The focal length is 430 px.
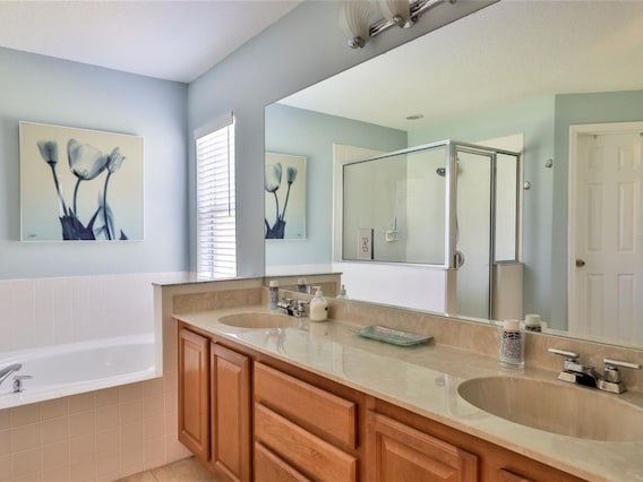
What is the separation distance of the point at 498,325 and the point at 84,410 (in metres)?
2.08

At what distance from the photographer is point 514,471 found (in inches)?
36.3

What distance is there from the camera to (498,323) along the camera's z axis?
4.94ft

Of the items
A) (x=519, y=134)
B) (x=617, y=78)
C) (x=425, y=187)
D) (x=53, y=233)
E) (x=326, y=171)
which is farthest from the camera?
(x=53, y=233)

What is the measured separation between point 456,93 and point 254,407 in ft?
4.96

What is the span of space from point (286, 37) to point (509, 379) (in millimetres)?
2086

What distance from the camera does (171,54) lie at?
292 centimetres

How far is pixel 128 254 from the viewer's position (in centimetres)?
327

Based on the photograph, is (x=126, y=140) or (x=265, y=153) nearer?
(x=265, y=153)

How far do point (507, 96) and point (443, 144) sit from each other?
0.29 metres

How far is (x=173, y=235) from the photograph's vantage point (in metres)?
3.51

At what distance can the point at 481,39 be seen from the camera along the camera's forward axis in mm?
1547

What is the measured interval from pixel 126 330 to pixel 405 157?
2546 mm

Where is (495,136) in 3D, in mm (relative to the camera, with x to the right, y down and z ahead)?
(625, -377, 1550)

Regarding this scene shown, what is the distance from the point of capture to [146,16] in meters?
2.38

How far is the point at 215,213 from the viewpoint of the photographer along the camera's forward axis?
10.5 feet

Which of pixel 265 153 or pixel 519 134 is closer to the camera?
pixel 519 134

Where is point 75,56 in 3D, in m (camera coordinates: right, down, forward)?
(-1.69, -1.27, 2.92)

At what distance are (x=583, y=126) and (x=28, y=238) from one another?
319cm

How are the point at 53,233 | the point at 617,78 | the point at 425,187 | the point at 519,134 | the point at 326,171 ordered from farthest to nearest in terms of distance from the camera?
the point at 53,233, the point at 326,171, the point at 425,187, the point at 519,134, the point at 617,78

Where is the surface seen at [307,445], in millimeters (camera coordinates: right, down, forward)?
(-49, 701, 1466)

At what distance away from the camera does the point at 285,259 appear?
2.56 meters

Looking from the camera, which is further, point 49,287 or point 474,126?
point 49,287
